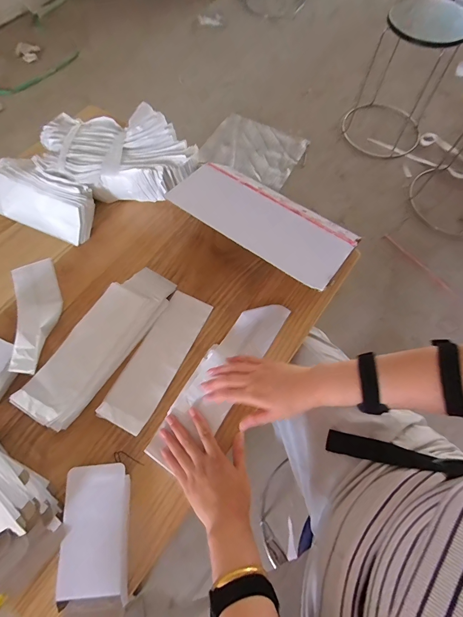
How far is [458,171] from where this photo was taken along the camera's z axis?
126.4 centimetres

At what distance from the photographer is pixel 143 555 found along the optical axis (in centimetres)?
44.9

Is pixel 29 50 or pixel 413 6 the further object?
pixel 29 50

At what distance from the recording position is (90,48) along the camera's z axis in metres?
1.70

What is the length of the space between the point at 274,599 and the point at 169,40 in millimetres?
2302

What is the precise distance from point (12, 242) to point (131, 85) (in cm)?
122.2

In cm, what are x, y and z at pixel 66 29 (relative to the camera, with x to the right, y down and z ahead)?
(-92.1, -155.4, 177.7)

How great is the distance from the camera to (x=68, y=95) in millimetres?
1482

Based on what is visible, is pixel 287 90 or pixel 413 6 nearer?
pixel 413 6

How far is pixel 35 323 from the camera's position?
1.806ft

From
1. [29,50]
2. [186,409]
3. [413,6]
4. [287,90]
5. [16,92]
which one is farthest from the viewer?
[29,50]

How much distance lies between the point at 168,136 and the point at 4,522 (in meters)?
0.68

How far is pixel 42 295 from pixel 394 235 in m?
1.15

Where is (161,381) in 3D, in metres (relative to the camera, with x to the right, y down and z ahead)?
(-0.117, 0.124, 0.539)

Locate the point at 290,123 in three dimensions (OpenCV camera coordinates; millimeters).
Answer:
(267, -846, 1457)

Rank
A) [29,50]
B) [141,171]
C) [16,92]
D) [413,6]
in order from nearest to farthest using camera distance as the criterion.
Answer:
[141,171], [413,6], [16,92], [29,50]

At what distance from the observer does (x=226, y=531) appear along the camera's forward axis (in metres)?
0.40

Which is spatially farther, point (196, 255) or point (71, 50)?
point (71, 50)

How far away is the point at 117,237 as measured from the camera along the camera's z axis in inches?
25.71

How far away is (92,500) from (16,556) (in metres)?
0.10

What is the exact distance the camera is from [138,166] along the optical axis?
0.61 metres

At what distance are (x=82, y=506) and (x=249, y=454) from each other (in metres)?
0.60

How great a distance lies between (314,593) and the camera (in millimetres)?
370
